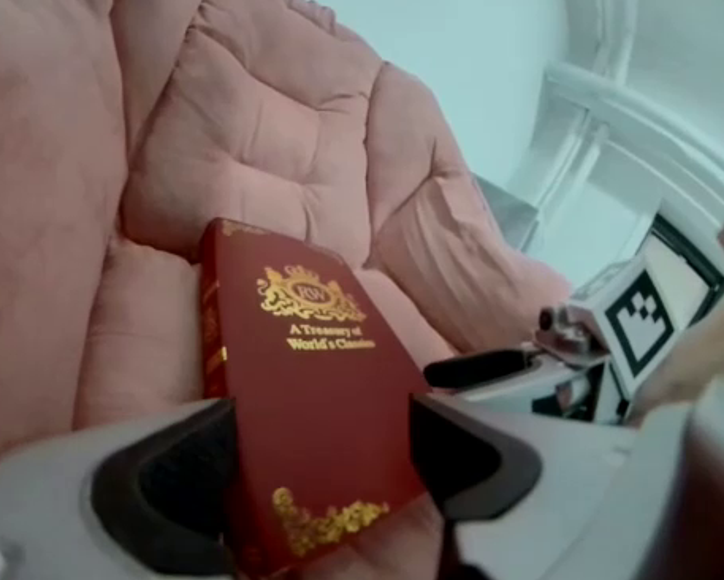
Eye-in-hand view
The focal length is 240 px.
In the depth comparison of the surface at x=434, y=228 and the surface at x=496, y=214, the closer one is the surface at x=434, y=228.
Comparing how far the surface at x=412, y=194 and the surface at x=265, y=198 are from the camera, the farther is the surface at x=412, y=194.
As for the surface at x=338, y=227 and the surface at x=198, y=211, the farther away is the surface at x=338, y=227.
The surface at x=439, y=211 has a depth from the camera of 38 centimetres.
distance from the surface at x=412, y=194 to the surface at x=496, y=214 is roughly 26 centimetres
